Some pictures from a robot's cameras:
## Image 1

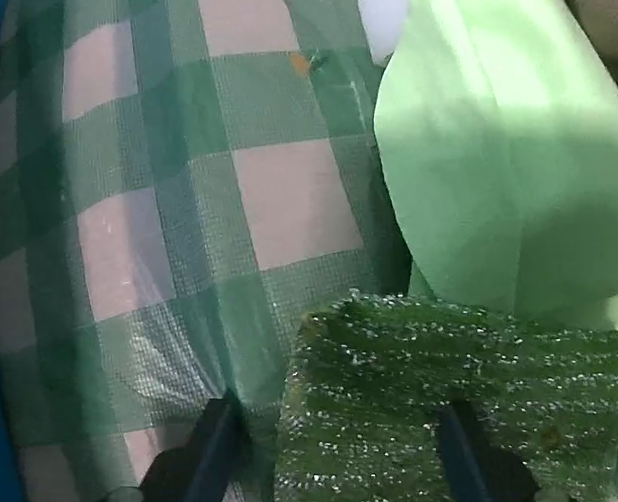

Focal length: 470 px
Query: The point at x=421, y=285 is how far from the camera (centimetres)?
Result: 12.1
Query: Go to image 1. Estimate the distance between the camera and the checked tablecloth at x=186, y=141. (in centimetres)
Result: 13.2
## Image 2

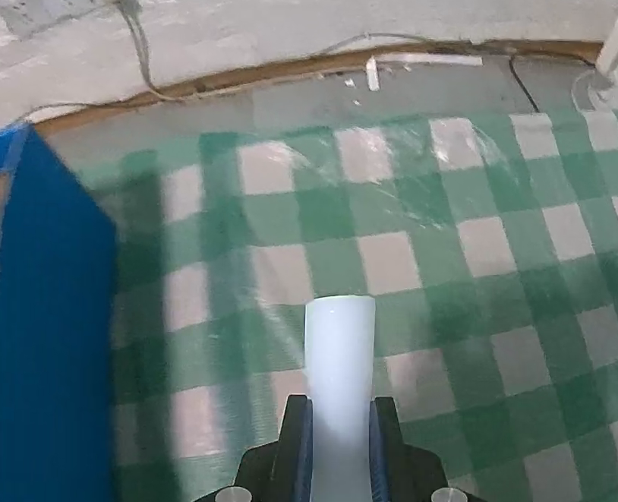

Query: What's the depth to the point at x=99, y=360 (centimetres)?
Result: 24.0
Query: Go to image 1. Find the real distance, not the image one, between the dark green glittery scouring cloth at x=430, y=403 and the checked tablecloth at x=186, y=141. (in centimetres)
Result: 9.9
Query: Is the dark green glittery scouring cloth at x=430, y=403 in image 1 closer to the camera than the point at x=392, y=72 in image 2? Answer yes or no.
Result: yes
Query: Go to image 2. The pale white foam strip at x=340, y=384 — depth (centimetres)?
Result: 12.1
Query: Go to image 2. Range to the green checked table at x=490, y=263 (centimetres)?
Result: 25.8
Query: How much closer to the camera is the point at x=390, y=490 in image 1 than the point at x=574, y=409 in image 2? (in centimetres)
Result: 11.5
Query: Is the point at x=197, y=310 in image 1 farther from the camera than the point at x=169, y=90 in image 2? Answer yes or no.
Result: no
